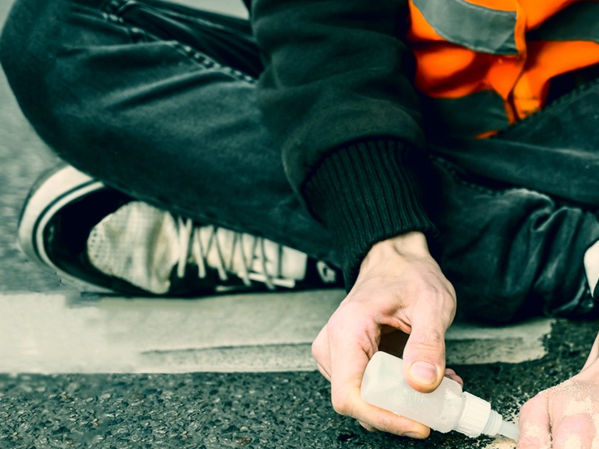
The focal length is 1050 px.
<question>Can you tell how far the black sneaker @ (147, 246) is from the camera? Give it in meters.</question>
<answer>0.797 m</answer>
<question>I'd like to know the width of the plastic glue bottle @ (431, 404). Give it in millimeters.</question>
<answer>29 mm</answer>
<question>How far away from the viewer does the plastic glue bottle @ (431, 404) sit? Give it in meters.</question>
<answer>0.588 m</answer>
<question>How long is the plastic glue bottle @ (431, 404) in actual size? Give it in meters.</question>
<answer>0.092 m</answer>
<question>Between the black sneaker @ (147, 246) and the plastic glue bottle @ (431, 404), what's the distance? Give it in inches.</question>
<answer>12.5 in</answer>
